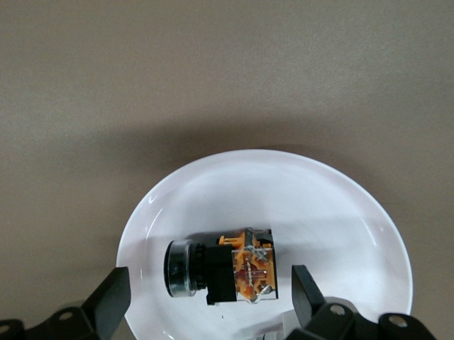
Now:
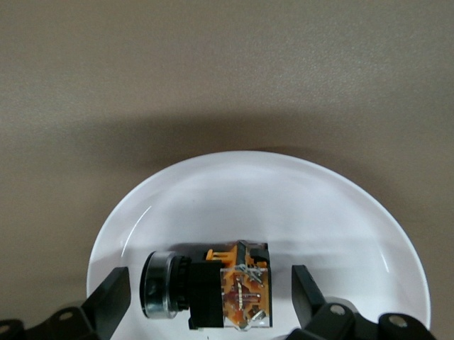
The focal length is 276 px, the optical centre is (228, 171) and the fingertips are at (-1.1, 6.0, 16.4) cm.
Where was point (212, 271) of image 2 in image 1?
[225, 254]
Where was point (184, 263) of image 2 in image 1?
[200, 249]
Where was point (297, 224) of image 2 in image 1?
[296, 211]
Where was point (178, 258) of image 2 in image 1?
[194, 245]
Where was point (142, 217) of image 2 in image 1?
[161, 212]
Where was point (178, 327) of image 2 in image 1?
[197, 304]
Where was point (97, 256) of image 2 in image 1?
[124, 246]
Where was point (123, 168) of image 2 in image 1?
[143, 170]
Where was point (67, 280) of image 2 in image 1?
[95, 269]
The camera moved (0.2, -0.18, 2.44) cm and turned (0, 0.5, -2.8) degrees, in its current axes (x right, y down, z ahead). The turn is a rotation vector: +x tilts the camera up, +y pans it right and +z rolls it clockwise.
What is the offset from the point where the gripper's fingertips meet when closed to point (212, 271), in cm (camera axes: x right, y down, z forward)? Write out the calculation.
Match in image 1: (225, 254)
Lens distortion: small, but the shift is too small to rely on once the turn is undone
Estimated depth ≈ 13.8 cm
Right of the camera = (x - centre x) * depth / focal length = (212 - 228) * 13.8 / 276 = -0.8 cm
Down from the camera = (y - centre y) * depth / focal length = (271 - 171) * 13.8 / 276 = 5.0 cm
From the fingertips = (right, down, depth) - fingertips = (-0.8, 5.0, 13.8) - (-1.1, 6.0, 16.4) = (0.3, -1.0, -2.6) cm
Between the fingers? maybe
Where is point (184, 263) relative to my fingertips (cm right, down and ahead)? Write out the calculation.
Match in image 1: (200, 249)
Lens distortion: small, but the shift is too small to rely on once the turn is undone
Estimated depth ≈ 14.6 cm
Right of the camera = (x - centre x) * depth / focal length = (184 - 228) * 14.6 / 276 = -2.3 cm
Down from the camera = (y - centre y) * depth / focal length = (263 - 171) * 14.6 / 276 = 4.9 cm
From the fingertips = (right, down, depth) - fingertips = (-2.3, 4.9, 14.6) - (-1.1, 6.0, 16.4) = (-1.2, -1.1, -1.8) cm
Between the fingers? maybe
